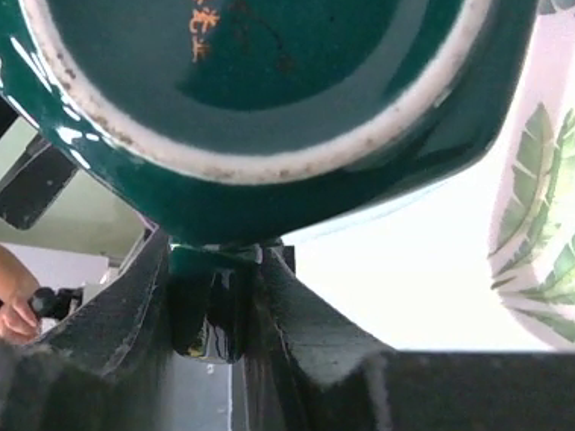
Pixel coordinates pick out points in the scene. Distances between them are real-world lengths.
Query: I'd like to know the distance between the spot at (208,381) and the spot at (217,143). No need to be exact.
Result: Approx. 623 mm.
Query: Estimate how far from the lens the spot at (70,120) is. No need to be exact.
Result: Approx. 82 mm.
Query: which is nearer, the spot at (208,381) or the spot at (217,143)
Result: The spot at (217,143).
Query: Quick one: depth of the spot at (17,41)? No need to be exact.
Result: Approx. 80 mm.
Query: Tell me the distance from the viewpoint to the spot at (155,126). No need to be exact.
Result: Approx. 81 mm.
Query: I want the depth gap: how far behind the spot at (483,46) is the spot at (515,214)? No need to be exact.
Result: Approx. 193 mm.
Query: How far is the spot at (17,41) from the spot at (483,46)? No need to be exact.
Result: Approx. 67 mm.
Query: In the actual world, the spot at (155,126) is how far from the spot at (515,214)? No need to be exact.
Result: Approx. 232 mm.
